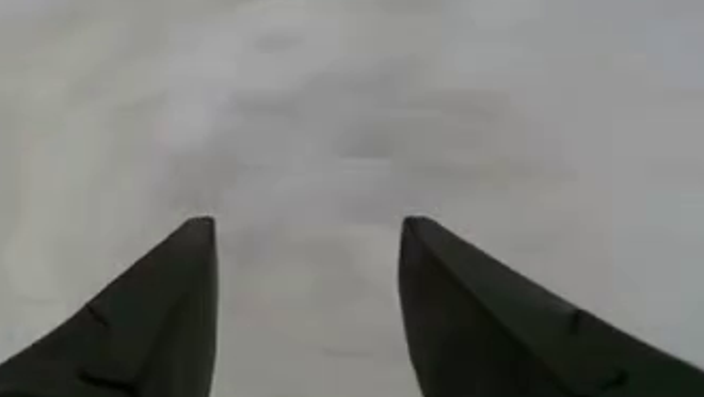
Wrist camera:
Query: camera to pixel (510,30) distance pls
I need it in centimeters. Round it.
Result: 14cm.
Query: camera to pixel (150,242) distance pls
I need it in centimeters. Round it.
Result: 14cm.
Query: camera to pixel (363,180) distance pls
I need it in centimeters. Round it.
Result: 14cm.
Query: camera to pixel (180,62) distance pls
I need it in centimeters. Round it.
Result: 14cm.
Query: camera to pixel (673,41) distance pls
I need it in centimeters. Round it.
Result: 13cm.
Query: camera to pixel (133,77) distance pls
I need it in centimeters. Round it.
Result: 14cm.
